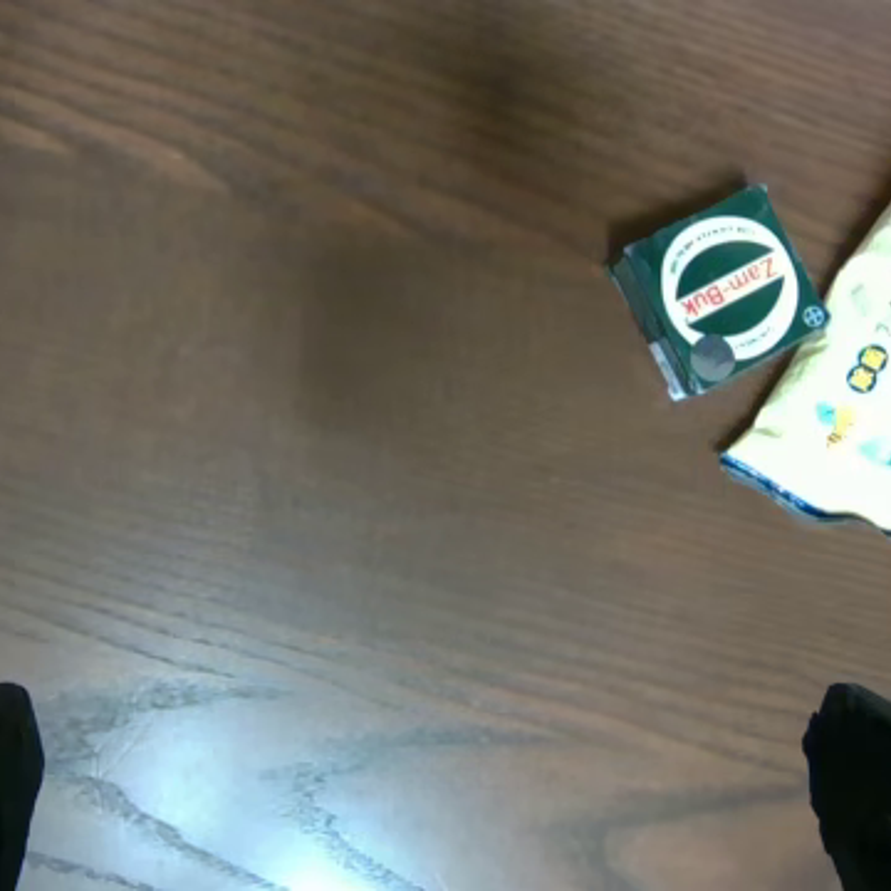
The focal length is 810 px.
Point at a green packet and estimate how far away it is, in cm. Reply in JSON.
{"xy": [716, 283], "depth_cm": 30.6}
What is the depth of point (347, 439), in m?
0.311
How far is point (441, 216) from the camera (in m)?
0.320
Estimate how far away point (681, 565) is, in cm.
32.3
